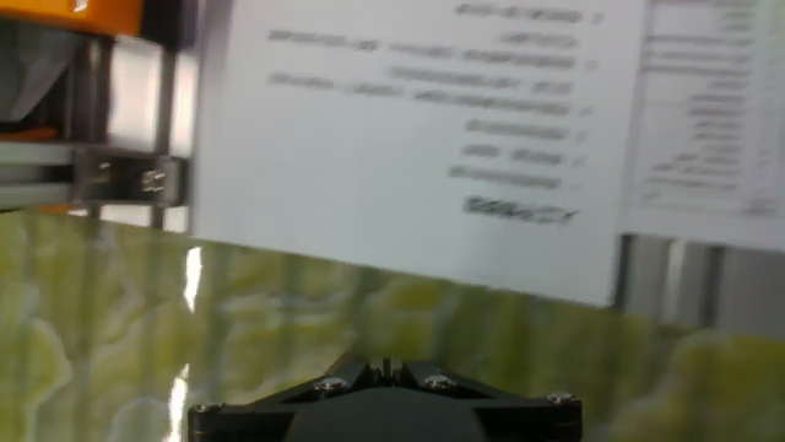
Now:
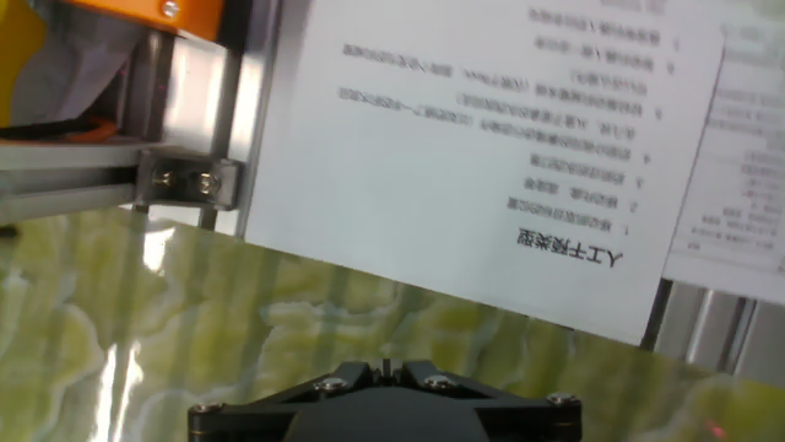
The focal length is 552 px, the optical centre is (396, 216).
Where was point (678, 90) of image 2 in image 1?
[609, 36]
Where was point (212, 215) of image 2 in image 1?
[160, 214]
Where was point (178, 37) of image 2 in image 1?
[115, 43]
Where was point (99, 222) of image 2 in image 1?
[57, 234]
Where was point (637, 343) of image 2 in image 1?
[605, 304]
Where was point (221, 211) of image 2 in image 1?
[167, 209]
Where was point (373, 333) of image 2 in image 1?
[333, 320]
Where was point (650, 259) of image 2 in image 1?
[605, 214]
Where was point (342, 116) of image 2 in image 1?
[277, 101]
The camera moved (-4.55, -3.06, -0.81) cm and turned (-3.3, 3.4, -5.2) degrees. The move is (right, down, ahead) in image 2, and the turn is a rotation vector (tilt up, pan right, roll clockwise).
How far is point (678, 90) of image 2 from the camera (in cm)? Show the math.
In image 1: (609, 36)
Lens distortion: small
Without the rotation = (609, 36) rotated by (3.3, -3.4, 5.2) degrees = (593, 23)
Shift in x = 593 - 678 = -85 px
Pixels from centre = 593 - 396 = 197 px
Depth = (focal length * move right - pixels from centre * move ahead) / shift = (552 * (-4.55) - 197 * (-0.81)) / (-85) = (-2511.6 - (-159.57)) / (-85) = -2352.03 / (-85) = 27.7 cm
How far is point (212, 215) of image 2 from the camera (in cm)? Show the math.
In image 1: (160, 214)
Lens distortion: small
Without the rotation = (160, 214) rotated by (3.3, -3.4, 5.2) degrees = (122, 158)
Shift in x = 122 - 212 = -90 px
Pixels from centre = 122 - 396 = -274 px
Depth = (focal length * move right - pixels from centre * move ahead) / shift = (552 * (-4.55) - (-274) * (-0.81)) / (-90) = (-2511.6 - 221.94) / (-90) = -2733.54 / (-90) = 30.4 cm
